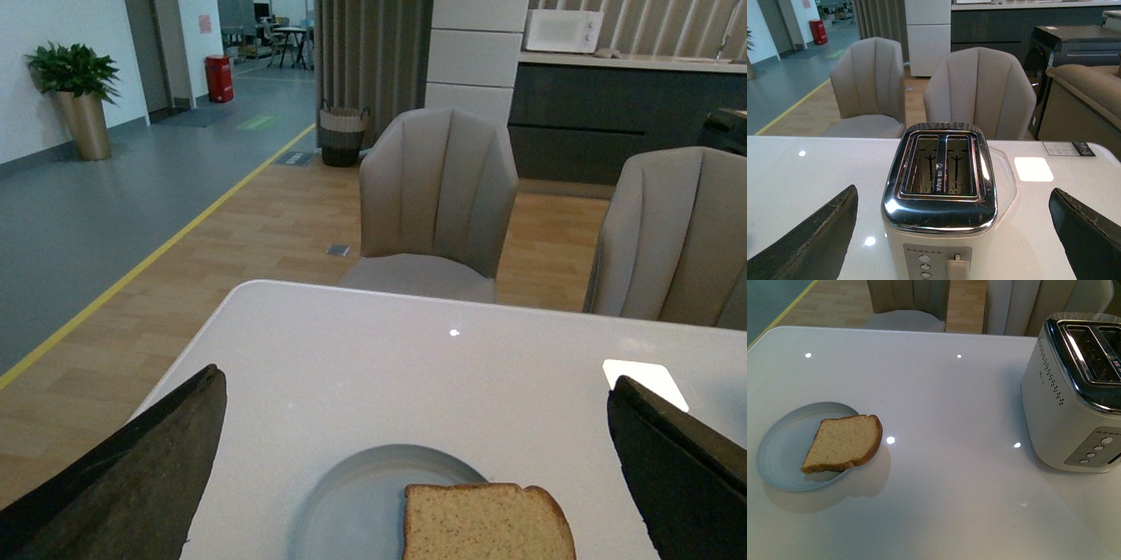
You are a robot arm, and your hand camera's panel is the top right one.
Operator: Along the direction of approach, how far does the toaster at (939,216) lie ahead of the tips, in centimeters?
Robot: 12.3
